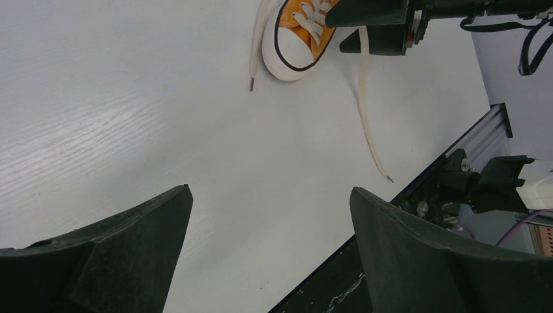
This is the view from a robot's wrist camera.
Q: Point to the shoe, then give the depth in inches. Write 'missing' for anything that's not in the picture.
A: 301,32, 14.0 inches
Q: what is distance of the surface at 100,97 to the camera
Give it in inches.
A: Approx. 11.3 inches.
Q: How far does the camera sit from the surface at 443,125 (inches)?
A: Approx. 22.6 inches.
